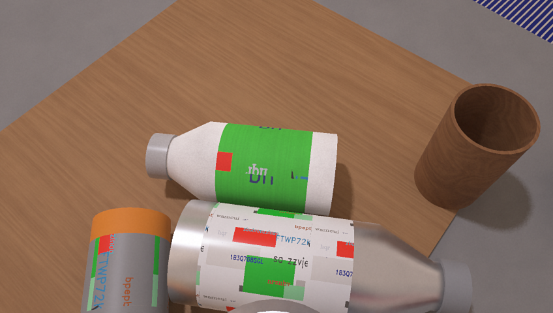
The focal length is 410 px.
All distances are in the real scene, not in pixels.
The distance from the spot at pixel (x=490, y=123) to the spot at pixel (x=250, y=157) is 15.0 centimeters.
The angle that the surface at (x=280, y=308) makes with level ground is 43 deg.
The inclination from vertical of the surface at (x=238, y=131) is 66 deg.
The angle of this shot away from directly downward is 30 deg.
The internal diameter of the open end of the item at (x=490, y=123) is 4.3 centimeters.
